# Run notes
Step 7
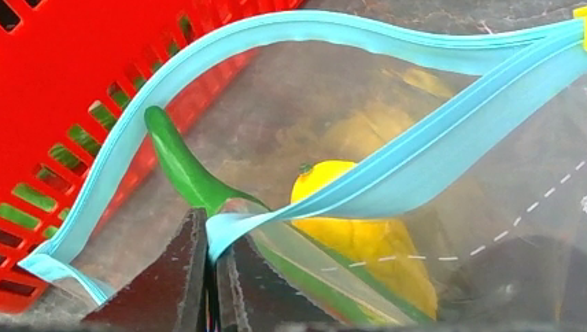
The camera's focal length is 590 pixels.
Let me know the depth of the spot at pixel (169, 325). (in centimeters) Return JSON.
{"value_cm": 7.7}
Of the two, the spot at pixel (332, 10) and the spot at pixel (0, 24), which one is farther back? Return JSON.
{"value": "spot at pixel (332, 10)"}
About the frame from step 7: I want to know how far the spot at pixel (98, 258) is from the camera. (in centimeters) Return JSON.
{"value_cm": 39.0}
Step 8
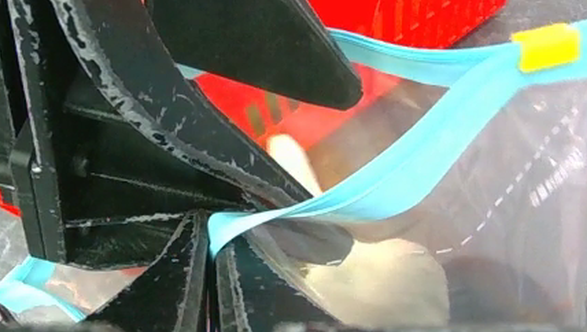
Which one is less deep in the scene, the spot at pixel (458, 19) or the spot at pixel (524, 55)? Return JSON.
{"value": "spot at pixel (524, 55)"}
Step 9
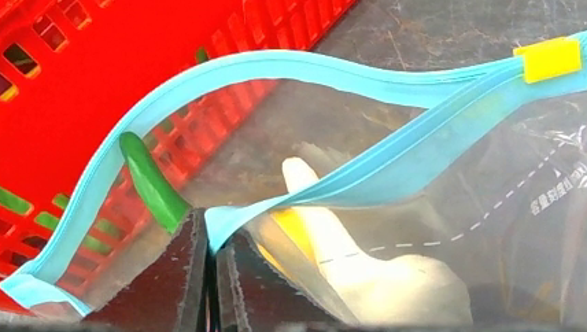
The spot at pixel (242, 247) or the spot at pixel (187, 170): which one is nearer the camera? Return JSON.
{"value": "spot at pixel (242, 247)"}
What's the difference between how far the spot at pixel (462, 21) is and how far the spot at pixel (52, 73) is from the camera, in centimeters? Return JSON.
{"value_cm": 19.3}
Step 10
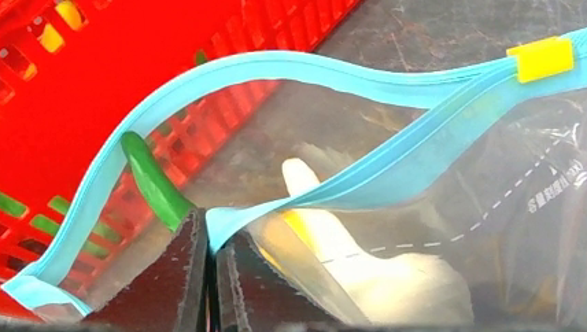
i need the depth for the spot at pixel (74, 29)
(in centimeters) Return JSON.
{"value_cm": 25.7}
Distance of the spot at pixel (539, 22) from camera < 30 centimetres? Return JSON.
{"value": false}
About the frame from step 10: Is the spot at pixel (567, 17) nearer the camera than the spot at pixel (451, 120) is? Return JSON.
{"value": false}
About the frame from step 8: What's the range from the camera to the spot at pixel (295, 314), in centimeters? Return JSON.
{"value_cm": 8.5}
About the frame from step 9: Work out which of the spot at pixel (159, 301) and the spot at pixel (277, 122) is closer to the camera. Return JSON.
{"value": "spot at pixel (159, 301)"}
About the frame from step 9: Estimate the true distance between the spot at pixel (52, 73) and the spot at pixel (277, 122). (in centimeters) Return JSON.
{"value_cm": 20.2}
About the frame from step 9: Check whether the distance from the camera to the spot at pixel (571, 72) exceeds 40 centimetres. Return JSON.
{"value": false}
